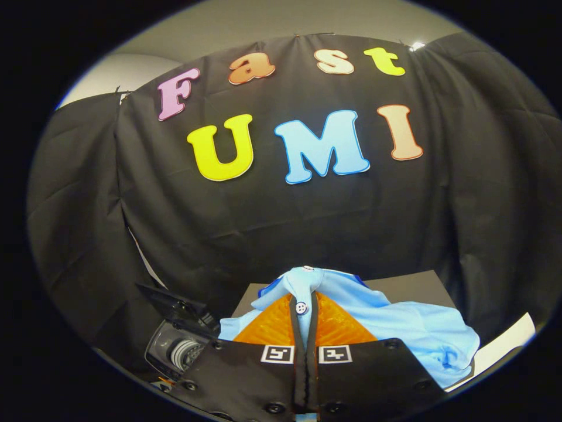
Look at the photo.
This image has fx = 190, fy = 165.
In camera coordinates, the dark tabletop @ 415,288 has a depth of 26.4 cm.
From the lens, the surface at 246,350 is about 6.0 cm away.
Of the surface at 333,215 and the surface at 285,326, the camera is farther from the surface at 333,215.
Judging by eye, the surface at 372,143 is 66.8 cm from the camera.
